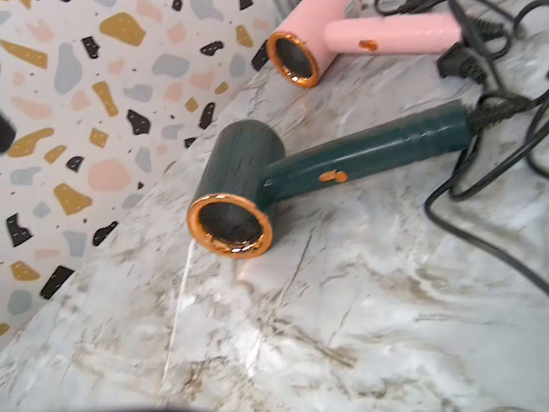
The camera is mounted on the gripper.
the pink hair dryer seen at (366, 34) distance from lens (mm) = 436
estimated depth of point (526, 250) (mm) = 232
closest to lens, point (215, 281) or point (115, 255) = point (215, 281)
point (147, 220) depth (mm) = 533
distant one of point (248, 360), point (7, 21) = point (7, 21)
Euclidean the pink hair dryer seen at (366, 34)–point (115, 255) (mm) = 391
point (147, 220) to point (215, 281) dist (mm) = 201
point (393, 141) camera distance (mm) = 299
